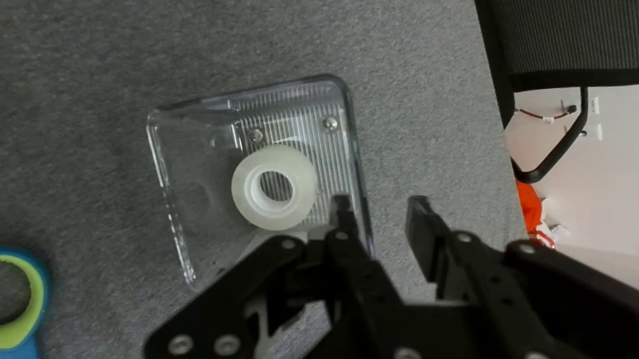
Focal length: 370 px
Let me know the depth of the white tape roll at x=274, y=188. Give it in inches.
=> around 9.4 in
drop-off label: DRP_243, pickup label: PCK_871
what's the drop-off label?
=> the drop-off label is DRP_243.
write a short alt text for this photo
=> a black gripper hovers near a clear plastic container with a white ring-shaped roll inside, on a grey surface.
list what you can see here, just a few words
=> clear container, white roll, blue and green ringed object, black gripper, part of a chair, grey surface
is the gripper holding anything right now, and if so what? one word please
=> nothing
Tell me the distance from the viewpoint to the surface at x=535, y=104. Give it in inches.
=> around 60.5 in
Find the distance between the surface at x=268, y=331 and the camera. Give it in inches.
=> around 4.2 in
